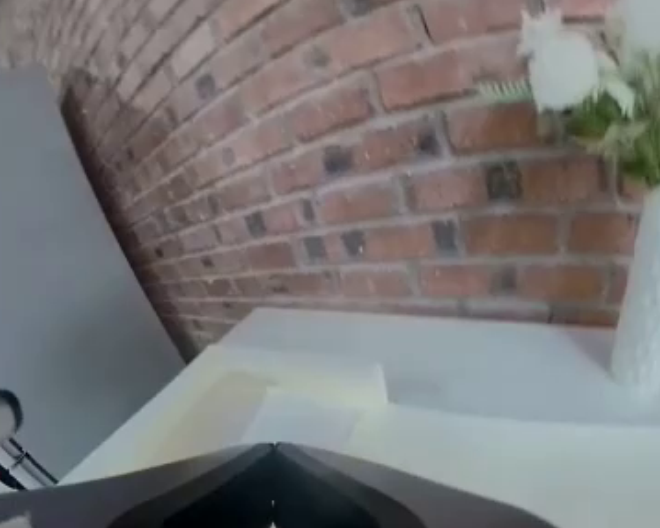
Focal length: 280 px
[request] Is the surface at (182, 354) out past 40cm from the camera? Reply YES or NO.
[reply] YES
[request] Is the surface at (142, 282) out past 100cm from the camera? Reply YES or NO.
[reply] NO
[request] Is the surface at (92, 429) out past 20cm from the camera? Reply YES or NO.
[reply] YES
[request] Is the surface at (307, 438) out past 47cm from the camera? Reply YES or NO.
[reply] NO
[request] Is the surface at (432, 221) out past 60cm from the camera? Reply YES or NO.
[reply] NO
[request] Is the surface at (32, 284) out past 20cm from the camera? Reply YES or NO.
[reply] YES
